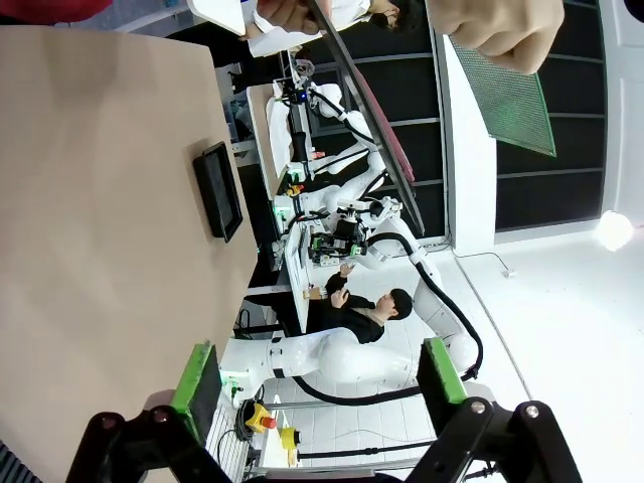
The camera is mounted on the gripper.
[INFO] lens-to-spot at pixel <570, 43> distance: 356 cm
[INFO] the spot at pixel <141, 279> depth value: 43 cm
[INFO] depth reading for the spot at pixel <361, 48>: 397 cm
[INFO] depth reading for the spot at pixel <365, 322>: 257 cm
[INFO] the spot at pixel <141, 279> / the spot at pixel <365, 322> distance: 226 cm
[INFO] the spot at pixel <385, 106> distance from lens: 432 cm
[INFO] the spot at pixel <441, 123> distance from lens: 433 cm
